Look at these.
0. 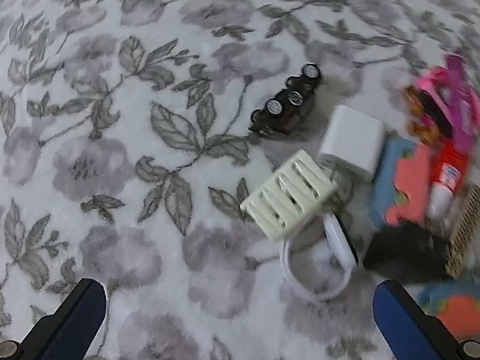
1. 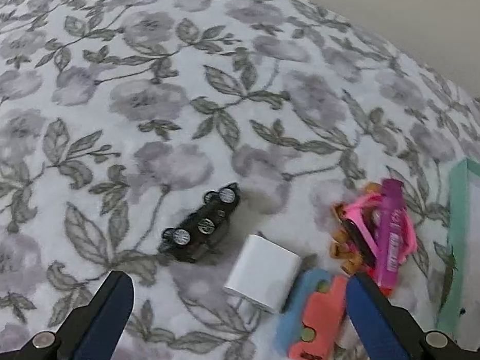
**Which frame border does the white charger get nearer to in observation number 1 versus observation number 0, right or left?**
left

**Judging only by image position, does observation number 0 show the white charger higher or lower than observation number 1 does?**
higher

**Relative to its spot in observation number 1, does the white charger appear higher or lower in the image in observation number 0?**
higher

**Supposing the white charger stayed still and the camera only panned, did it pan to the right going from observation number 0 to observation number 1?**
yes

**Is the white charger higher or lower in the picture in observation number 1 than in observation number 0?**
lower

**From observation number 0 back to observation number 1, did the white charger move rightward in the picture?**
no

